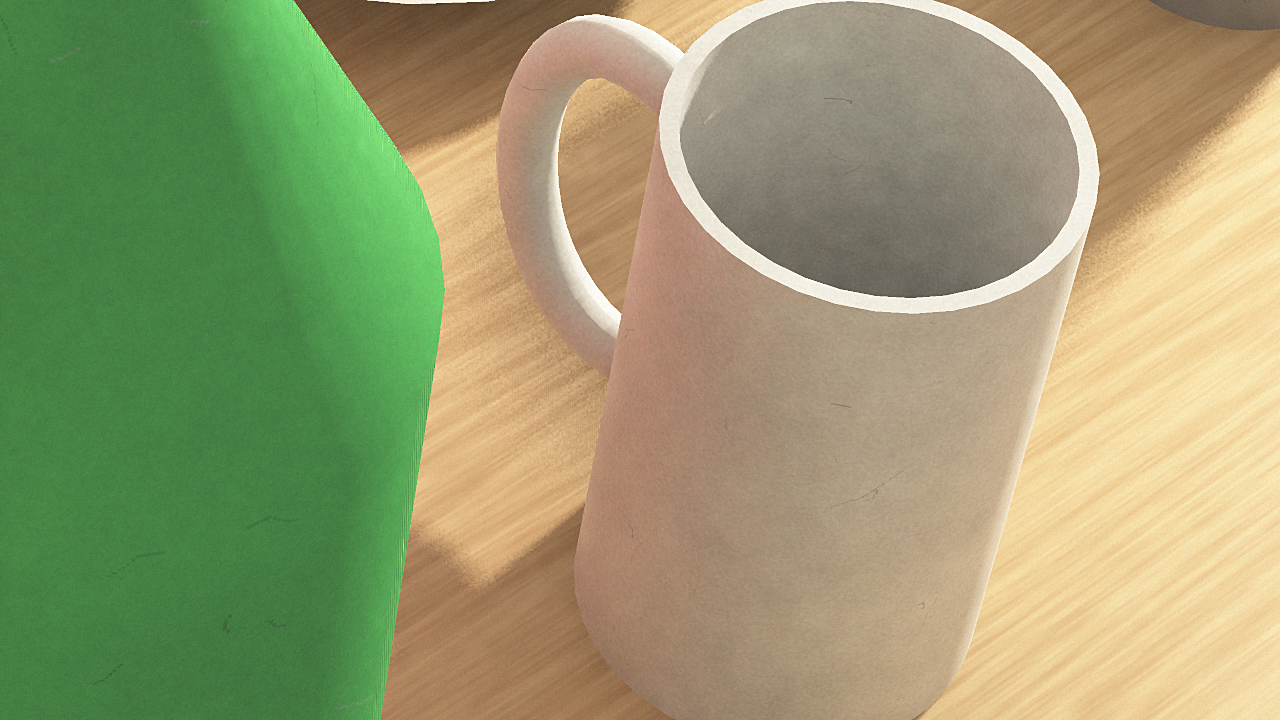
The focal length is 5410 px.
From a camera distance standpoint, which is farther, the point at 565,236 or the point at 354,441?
the point at 565,236

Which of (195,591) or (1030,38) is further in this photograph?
(1030,38)

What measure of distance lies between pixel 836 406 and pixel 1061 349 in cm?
13.5

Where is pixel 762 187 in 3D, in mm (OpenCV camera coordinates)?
(19, -27, 855)

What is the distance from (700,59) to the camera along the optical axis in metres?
0.814

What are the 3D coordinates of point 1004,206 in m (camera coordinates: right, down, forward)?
(0.057, -0.024, 0.842)

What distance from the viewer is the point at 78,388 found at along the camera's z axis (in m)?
0.566

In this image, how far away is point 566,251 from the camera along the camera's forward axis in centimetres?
88.0

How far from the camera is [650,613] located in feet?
2.800

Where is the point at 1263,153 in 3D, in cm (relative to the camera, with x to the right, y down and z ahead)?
(11.1, -3.7, 96.7)

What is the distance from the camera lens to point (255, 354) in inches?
22.59

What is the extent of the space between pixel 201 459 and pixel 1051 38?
1.406ft

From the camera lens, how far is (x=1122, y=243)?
3.110 feet

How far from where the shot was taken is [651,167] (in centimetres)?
81.1

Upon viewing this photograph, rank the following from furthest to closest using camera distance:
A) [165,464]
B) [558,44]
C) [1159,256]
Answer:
[1159,256], [558,44], [165,464]

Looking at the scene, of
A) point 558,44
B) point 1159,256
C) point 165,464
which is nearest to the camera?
point 165,464

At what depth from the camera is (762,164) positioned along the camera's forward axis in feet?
2.791

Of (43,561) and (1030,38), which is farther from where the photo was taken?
(1030,38)

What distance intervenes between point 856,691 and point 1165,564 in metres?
0.072

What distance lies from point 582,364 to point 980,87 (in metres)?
0.110

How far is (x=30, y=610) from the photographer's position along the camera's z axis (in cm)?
57.8

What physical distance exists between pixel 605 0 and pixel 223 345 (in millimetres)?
406

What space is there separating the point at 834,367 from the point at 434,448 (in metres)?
0.120
